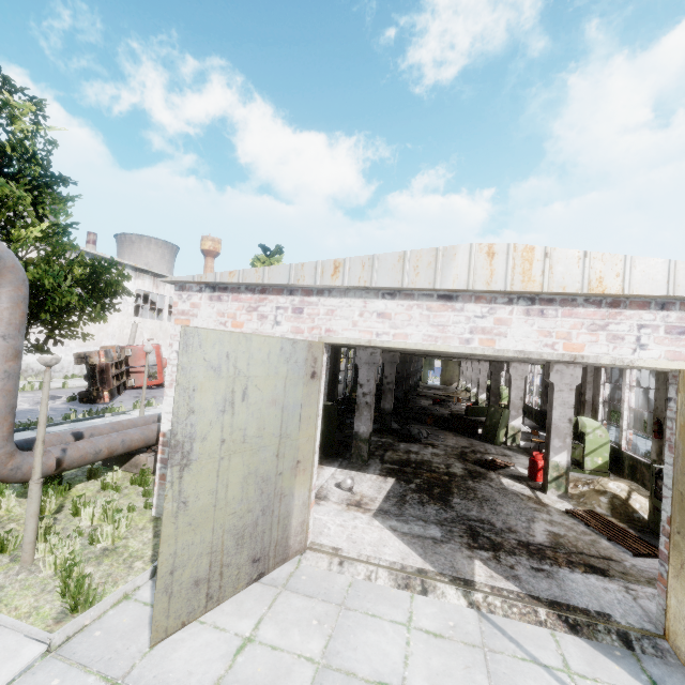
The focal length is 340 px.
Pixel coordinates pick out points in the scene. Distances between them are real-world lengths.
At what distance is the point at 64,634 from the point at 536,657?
236 inches

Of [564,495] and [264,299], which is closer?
[264,299]

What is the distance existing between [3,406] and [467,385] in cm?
3884

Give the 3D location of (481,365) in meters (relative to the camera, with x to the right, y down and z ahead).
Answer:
(11.16, 1.85, 27.58)

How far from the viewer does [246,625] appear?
465 cm

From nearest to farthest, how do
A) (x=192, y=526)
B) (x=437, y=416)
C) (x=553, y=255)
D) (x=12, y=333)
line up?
(x=192, y=526) → (x=553, y=255) → (x=12, y=333) → (x=437, y=416)

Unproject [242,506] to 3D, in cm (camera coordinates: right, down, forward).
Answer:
(-148, 243, 506)

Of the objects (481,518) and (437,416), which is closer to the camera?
(481,518)

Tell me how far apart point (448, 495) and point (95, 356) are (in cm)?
1824

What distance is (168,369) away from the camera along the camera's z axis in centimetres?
738

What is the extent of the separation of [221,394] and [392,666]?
158 inches

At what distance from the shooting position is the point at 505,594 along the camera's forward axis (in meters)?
5.58

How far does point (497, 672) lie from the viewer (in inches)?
168

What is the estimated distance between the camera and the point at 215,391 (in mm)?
4590

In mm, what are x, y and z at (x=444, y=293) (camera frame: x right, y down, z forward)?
(1773, -845, 5941)

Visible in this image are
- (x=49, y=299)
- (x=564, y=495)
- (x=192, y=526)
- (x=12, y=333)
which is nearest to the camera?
(x=192, y=526)

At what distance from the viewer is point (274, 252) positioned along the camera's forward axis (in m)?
20.6

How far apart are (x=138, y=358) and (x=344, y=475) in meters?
19.8

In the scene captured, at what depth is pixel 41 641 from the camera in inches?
160

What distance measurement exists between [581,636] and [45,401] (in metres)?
8.93

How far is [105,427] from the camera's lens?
9.28m

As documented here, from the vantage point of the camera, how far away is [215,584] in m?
4.75

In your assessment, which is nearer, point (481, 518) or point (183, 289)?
point (183, 289)
